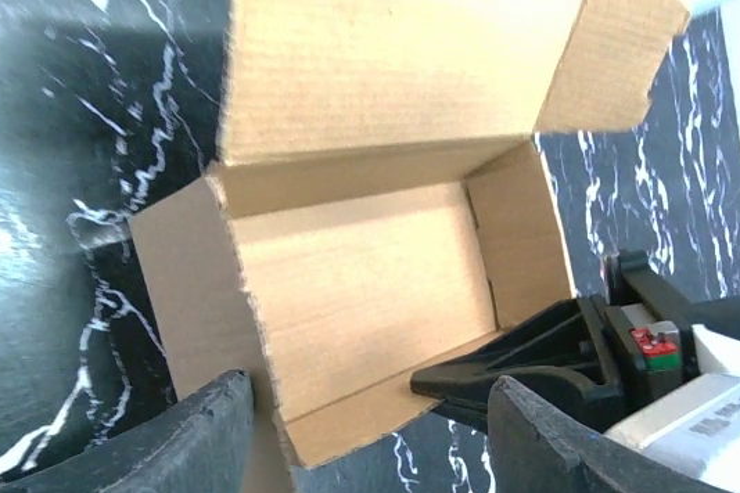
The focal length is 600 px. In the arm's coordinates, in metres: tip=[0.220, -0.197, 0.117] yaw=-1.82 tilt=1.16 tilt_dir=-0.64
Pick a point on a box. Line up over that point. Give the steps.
Box: at (356, 247)
Going straight down, the gripper lands at: (190, 389)
Gap right in the picture ~ 0.078 m
Gap up in the picture ~ 0.067 m
Picture right, in the arm's axes = (cos(yaw), sin(yaw)) = (cos(-1.82), sin(-1.82)) = (-0.247, -0.969)
Picture up, in the arm's axes = (-sin(yaw), cos(yaw)) = (0.969, -0.247)
Move = gap right * picture right + gap up * picture up = 0.078 * (-0.247, -0.969) + 0.067 * (0.969, -0.247) = (0.046, -0.092) m
New position = tip + move = (0.220, -0.197) + (0.046, -0.092) = (0.266, -0.289) m
Length of the move = sqrt(0.046**2 + (-0.092)**2) = 0.103 m
Lined up before the move (within 0.02 m)? 0.103 >= 0.02, so no
